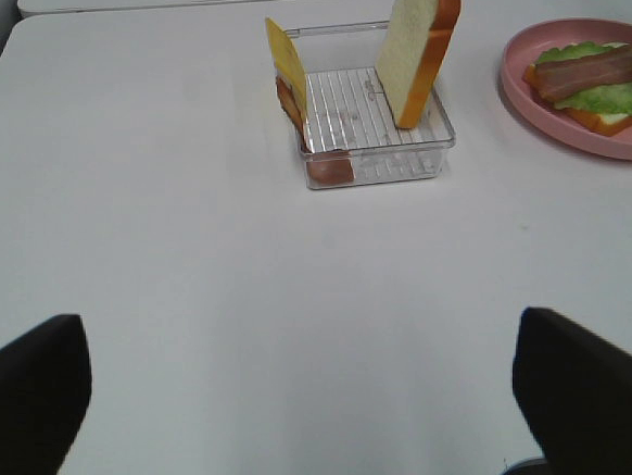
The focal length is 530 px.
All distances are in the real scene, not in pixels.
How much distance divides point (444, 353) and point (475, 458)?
0.069m

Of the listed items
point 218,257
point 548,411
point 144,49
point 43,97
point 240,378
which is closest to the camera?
point 548,411

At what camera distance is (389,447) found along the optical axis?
348 millimetres

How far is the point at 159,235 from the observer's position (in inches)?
17.60

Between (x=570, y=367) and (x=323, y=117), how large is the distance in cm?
46.2

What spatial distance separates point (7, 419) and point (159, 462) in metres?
0.277

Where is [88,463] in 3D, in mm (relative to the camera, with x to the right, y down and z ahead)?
(-141, 139, 339)

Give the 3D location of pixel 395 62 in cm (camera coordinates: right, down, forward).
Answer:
(7.8, -17.2, 52.1)

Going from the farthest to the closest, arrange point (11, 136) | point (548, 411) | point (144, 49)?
point (144, 49) > point (11, 136) > point (548, 411)

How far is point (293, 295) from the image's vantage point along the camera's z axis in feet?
1.359

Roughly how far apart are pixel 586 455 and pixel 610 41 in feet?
2.044

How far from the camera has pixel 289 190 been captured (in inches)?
18.87

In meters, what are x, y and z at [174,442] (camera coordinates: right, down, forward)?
(-0.090, 0.130, 0.347)

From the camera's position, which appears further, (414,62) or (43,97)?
(43,97)

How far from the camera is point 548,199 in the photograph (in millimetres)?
476

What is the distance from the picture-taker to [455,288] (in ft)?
1.376

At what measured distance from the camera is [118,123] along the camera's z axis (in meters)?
0.531

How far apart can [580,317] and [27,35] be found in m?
0.652

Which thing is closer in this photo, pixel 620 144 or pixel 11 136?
pixel 620 144

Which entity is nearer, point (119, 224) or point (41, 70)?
point (119, 224)

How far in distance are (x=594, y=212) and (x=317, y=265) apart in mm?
243

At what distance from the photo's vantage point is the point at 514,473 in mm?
344

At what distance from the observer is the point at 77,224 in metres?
0.453
